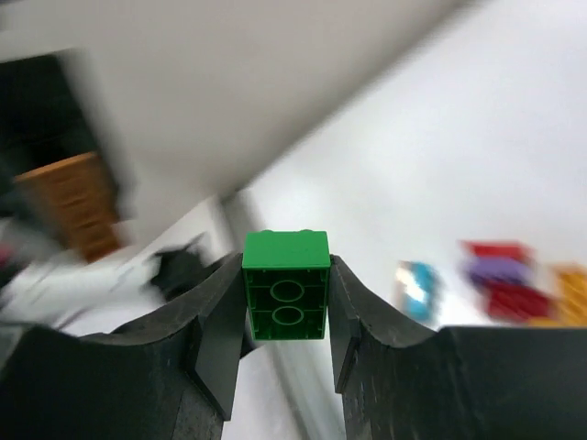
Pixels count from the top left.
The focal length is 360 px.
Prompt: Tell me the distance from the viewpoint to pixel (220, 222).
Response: 74.4 centimetres.

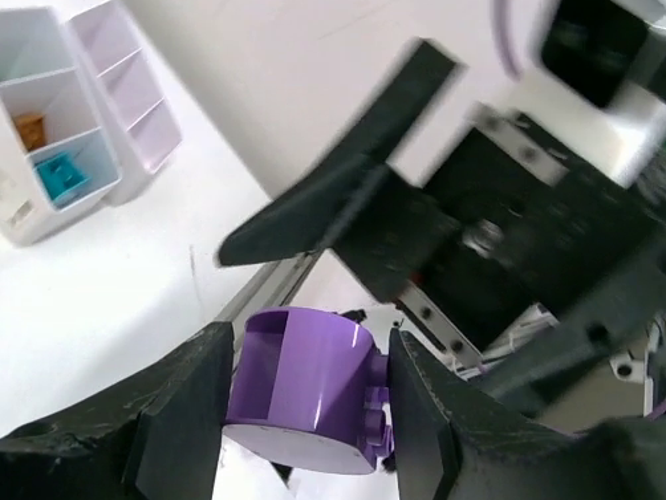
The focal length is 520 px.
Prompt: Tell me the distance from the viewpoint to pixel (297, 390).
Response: 12.5 centimetres.

